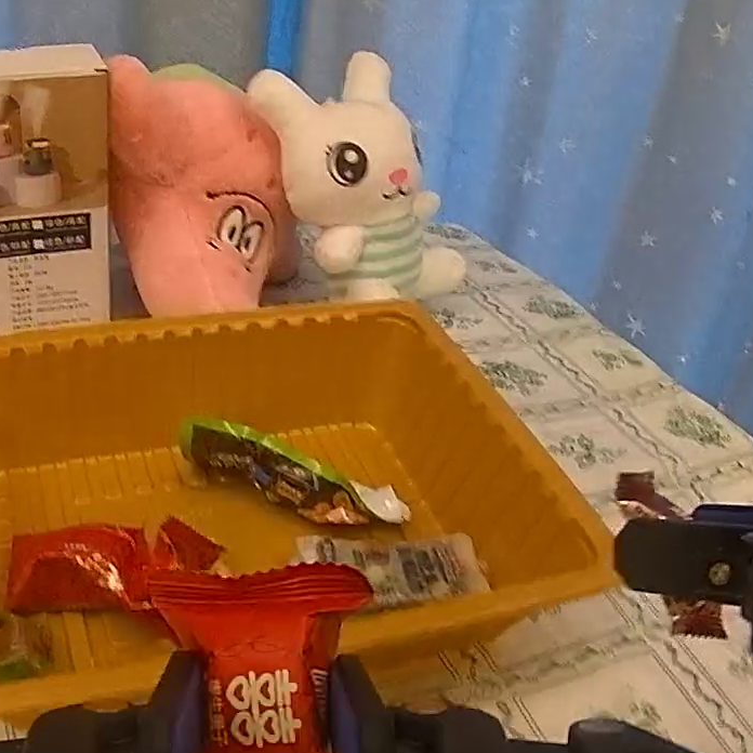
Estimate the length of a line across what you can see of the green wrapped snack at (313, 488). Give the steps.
True span: about 10.9 cm
Edges: (186, 434), (398, 524)
Span in the image = sqrt((398 - 186)^2 + (524 - 434)^2) = 230 px
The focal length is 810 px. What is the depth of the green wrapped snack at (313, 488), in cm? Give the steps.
Distance from the camera = focal length * true span / span in the image = 810 * 10.9 / 230 = 38.4 cm
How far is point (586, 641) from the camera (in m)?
0.35
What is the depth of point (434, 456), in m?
0.41
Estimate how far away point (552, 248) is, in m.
0.87
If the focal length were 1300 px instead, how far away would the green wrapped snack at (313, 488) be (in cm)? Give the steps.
Distance from the camera = focal length * true span / span in the image = 1300 * 10.9 / 230 = 61.6 cm
